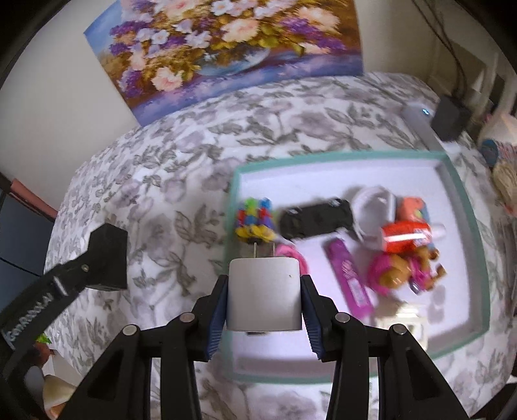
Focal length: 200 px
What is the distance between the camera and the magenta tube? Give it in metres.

0.165 m from the camera.

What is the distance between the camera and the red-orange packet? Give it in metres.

0.137 m from the camera.

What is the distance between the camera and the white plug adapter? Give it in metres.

0.101 m from the camera.

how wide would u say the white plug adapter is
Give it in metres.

That'd be about 0.039 m.

